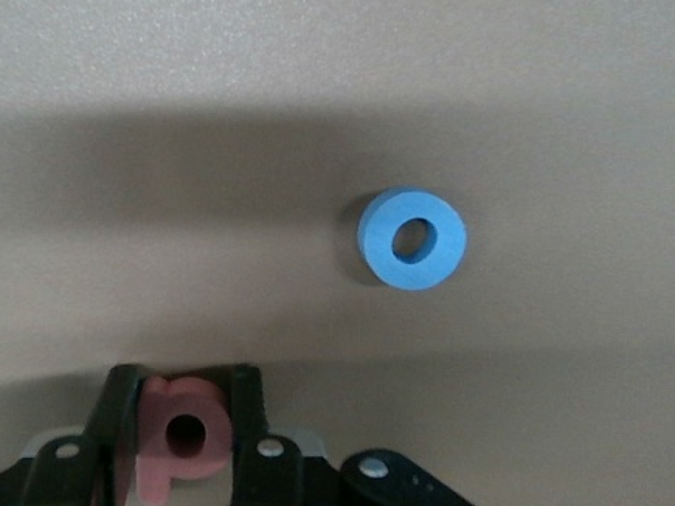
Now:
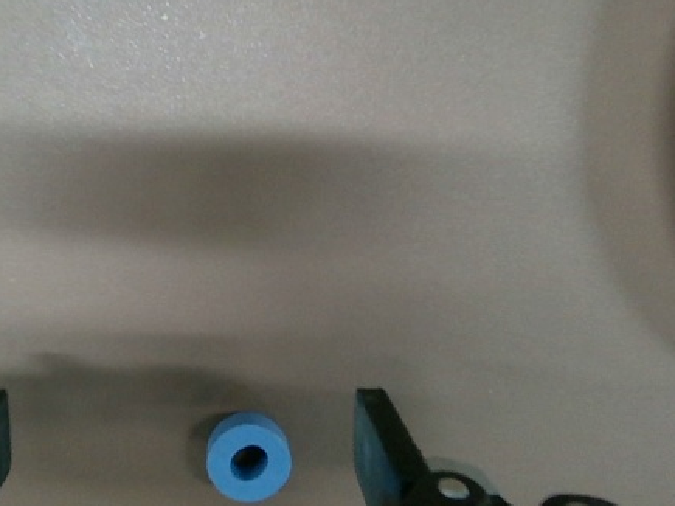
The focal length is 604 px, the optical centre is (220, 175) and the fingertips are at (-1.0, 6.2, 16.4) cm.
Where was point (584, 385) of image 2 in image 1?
out of view
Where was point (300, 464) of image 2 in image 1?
[475, 235]
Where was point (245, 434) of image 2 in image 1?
[406, 204]
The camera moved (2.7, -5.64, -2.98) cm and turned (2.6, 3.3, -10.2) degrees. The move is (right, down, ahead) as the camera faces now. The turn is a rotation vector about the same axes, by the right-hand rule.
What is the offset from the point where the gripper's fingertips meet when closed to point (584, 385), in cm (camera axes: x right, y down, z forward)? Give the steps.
Match in image 1: out of view, so can't triangulate
Depth ≈ 18.9 cm
Right of the camera ≈ 11.5 cm
Down from the camera ≈ 6.7 cm
From the fingertips = (right, down, depth) - fingertips = (11.5, 6.7, 18.9) - (-1.0, 6.2, 16.4) = (12.5, 0.5, 2.5) cm
If I closed now, would that point be between the fingertips? no
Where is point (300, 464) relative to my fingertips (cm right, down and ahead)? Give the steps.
Match in image 1: (475, 235)
Lens distortion: small
Without the rotation = (475, 235) rotated by (-2.6, -3.3, 10.2) degrees = (420, 302)
Shift in y = 302 - 464 = -162 px
Pixels from centre = 302 - 175 = 127 px
Depth = (focal length * move down - pixels from centre * move ahead) / shift = (604 * (-5.64) - 127 * (-2.98)) / (-162) = (-3406.56 - (-378.46)) / (-162) = -3028.1 / (-162) = 18.7 cm
Right of the camera = (x - centre x) * depth / focal length = (300 - 220) * 18.7 / 604 = 2.5 cm
Down from the camera = (y - centre y) * depth / focal length = (464 - 175) * 18.7 / 604 = 8.9 cm
From the fingertips = (right, down, depth) - fingertips = (2.5, 8.9, 18.7) - (-1.0, 6.2, 16.4) = (3.5, 2.7, 2.3) cm
If I closed now, would that point be between the fingertips? no
